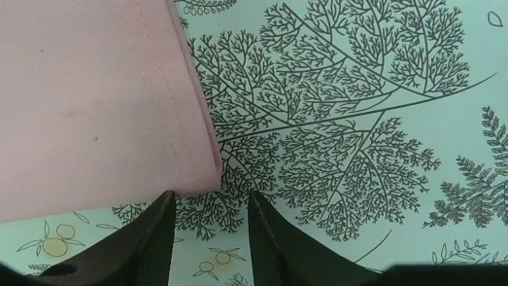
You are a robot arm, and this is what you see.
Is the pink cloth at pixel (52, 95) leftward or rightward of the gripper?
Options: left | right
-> left
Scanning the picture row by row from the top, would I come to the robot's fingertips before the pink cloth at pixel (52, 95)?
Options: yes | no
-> no
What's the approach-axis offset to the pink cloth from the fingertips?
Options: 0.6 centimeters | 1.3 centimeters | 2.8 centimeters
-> 2.8 centimeters
